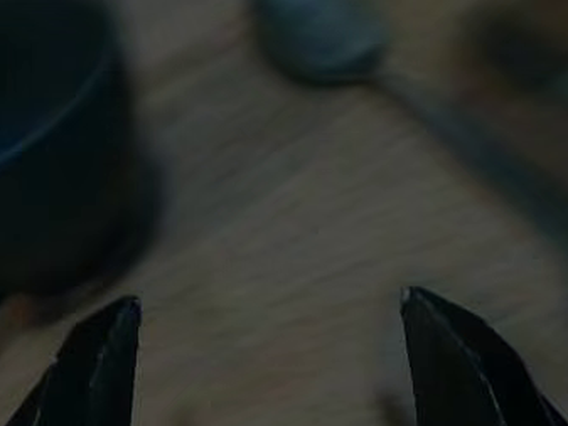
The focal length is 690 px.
- how much farther point (221, 74) is than point (563, 361): 11.0 cm
- farther item, point (31, 224) vs point (464, 196): point (464, 196)
- camera distance difference point (380, 165) vs point (486, 290): 3.9 cm
- depth at point (240, 381): 16.2 cm
- point (464, 196) → point (563, 361) length: 5.4 cm
